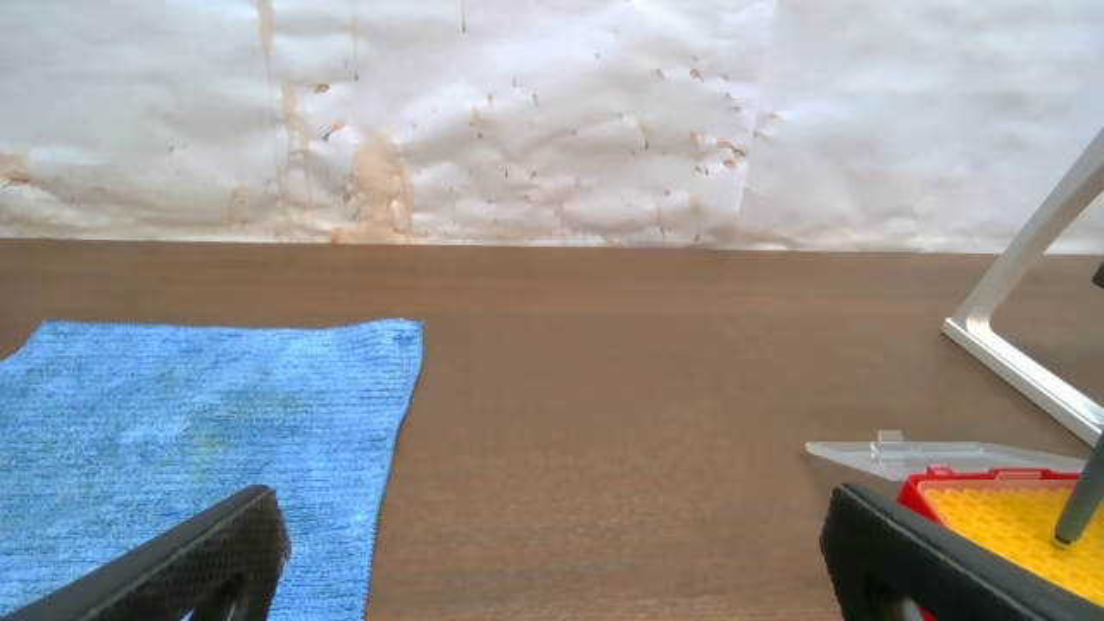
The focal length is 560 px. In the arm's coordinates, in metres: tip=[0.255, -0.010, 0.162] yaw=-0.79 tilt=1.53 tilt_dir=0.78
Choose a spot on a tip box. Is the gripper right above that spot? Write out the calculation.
Tip box: pixel (1011, 508)
Going straight down, the gripper lands: below the picture
Offset right in the picture ≈ 0.207 m
Offset up in the picture ≈ 0.118 m
Picture right, in the arm's axes = (cos(yaw), sin(yaw)) = (cos(-0.79), sin(-0.79)) = (0.704, -0.710)
Picture up, in the arm's axes = (-sin(yaw), cos(yaw)) = (0.710, 0.704)
Move = offset right × picture right + offset up × picture up = 0.207 × (0.704, -0.710) + 0.118 × (0.710, 0.704) = (0.230, -0.064) m
Target = tip + move = (0.255, -0.010) + (0.230, -0.064) = (0.485, -0.074) m
Length of the move = √(0.230² + (-0.064)²) = 0.239 m
Lined up (within 0.02 m)? 0.239 ≥ 0.02, so no
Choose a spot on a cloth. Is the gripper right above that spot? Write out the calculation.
Cloth: pixel (190, 439)
Going straight down, the gripper lands: below the picture
Offset right in the picture ≈ -0.217 m
Offset up in the picture ≈ 0.177 m
Picture right, in the arm's axes = (cos(yaw), sin(yaw)) = (cos(-0.79), sin(-0.79)) = (0.704, -0.710)
Picture up, in the arm's axes = (-sin(yaw), cos(yaw)) = (0.710, 0.704)
Move = offset right × picture right + offset up × picture up = -0.217 × (0.704, -0.710) + 0.177 × (0.710, 0.704) = (-0.027, 0.279) m
Target = tip + move = (0.255, -0.010) + (-0.027, 0.279) = (0.228, 0.269) m
Length of the move = √((-0.027)² + 0.279²) = 0.280 m
Lined up (within 0.02 m)? 0.280 ≥ 0.02, so no
